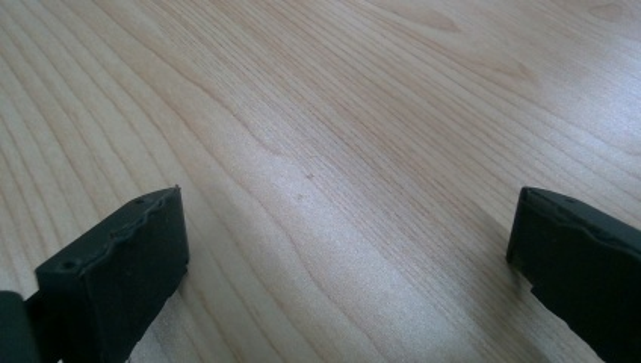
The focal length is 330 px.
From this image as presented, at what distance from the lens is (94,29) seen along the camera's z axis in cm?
13.8

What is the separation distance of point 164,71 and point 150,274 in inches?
3.54

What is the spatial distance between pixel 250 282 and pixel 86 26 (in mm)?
131

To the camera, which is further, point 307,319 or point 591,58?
point 591,58

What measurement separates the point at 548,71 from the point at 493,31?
0.03 metres

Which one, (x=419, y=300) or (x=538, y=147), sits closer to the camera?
(x=419, y=300)

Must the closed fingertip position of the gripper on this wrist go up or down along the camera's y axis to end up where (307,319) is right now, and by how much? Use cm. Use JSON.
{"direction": "down", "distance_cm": 3.0}

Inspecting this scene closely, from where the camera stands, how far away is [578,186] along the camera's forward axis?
0.343ft

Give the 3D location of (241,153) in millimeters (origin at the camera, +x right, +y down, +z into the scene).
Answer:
(-26, -9, 110)

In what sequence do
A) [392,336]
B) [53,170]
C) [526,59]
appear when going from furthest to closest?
1. [526,59]
2. [53,170]
3. [392,336]

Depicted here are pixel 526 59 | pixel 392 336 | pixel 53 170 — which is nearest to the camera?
pixel 392 336

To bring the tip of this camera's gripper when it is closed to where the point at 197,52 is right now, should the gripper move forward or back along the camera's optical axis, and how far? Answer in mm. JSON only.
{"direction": "forward", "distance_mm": 19}

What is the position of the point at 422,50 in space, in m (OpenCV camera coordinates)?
(0.041, -0.052, 0.132)

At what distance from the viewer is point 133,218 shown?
0.06 metres

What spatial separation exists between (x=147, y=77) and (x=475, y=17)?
13.7cm

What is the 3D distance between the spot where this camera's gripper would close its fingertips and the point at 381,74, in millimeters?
51

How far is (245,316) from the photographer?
0.287 ft

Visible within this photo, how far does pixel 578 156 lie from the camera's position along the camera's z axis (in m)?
0.11

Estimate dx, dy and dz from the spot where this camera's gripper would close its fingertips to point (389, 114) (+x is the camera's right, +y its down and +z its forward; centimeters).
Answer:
(1.6, -3.1, 0.5)

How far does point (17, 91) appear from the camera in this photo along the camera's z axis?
123mm

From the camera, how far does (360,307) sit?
88 mm

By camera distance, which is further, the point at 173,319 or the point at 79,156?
the point at 79,156

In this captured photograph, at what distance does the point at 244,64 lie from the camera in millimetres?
128

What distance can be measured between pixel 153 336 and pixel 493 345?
8.8 centimetres

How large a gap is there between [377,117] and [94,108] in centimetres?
10.3

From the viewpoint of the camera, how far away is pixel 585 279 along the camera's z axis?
64mm

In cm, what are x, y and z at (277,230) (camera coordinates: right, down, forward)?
(-1.3, 1.5, 9.8)
